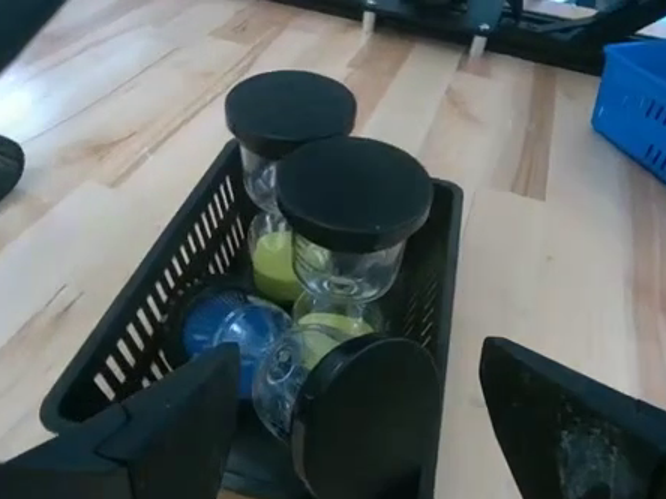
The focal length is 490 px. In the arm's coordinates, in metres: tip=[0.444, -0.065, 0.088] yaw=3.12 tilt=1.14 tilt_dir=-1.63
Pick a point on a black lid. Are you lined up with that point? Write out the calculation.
Black lid: pixel (354, 186)
Spot straight below the gripper: (355, 405)
Offset right in the picture ~ -0.002 m
Offset up in the picture ~ 0.053 m
Picture right, in the arm's axes = (cos(yaw), sin(yaw)) = (cos(3.12), sin(3.12)) = (-1.000, 0.022)
Picture up, in the arm's axes = (-sin(yaw), cos(yaw)) = (-0.022, -1.000)
Move = offset right * picture right + offset up * picture up = -0.002 * (-1.000, 0.022) + 0.053 * (-0.022, -1.000) = (0.001, -0.053) m
Goal = tip + move = (0.444, -0.065) + (0.001, -0.053) = (0.445, -0.118) m
Distance to move = sqrt(0.001**2 + (-0.053)**2) = 0.053 m
Lined up (within 0.02 m)? 0.053 >= 0.02, so no
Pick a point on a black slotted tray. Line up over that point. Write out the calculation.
Black slotted tray: pixel (131, 351)
Spot straight below the gripper: (355, 405)
Offset right in the picture ~ -0.073 m
Offset up in the picture ~ 0.037 m
Picture right, in the arm's axes = (cos(yaw), sin(yaw)) = (cos(3.12), sin(3.12)) = (-1.000, 0.022)
Picture up, in the arm's axes = (-sin(yaw), cos(yaw)) = (-0.022, -1.000)
Move = offset right * picture right + offset up * picture up = -0.073 * (-1.000, 0.022) + 0.037 * (-0.022, -1.000) = (0.072, -0.039) m
Goal = tip + move = (0.444, -0.065) + (0.072, -0.039) = (0.516, -0.104) m
Distance to move = sqrt(0.072**2 + (-0.039)**2) = 0.082 m
Lined up already (within 0.02 m)? 0.082 >= 0.02, so no
